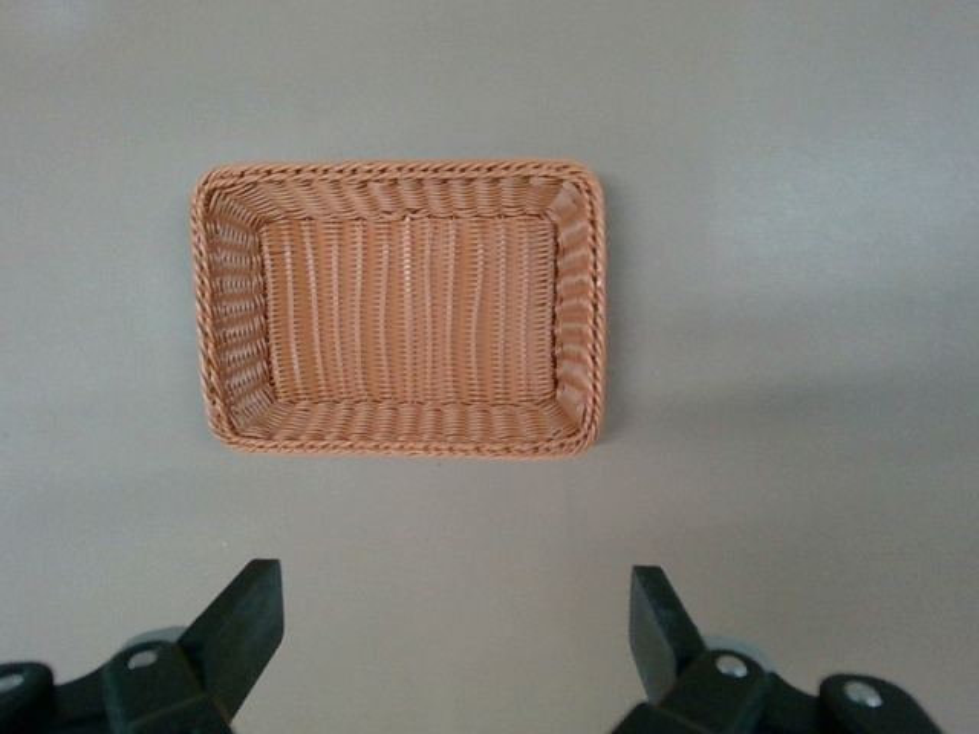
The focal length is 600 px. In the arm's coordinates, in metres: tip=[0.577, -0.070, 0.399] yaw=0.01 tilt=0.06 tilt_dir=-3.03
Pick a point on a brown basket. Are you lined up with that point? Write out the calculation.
Brown basket: at (392, 306)
Going straight down, the gripper lands at: (508, 400)
Gap right in the image ≈ -0.106 m
Gap up in the image ≈ 0.089 m
Image right, in the arm's axes = (cos(yaw), sin(yaw)) = (cos(0.01), sin(0.01)) = (1.000, 0.010)
Image up, in the arm's axes = (-sin(yaw), cos(yaw)) = (-0.010, 1.000)
Move = gap right × image right + gap up × image up = -0.106 × (1.000, 0.010) + 0.089 × (-0.010, 1.000) = (-0.107, 0.088) m
Goal = tip + move = (0.577, -0.070) + (-0.107, 0.088) = (0.470, 0.018) m
Length of the move = √((-0.107)² + 0.088²) = 0.139 m
Lined up (within 0.02 m)? 0.139 ≥ 0.02, so no
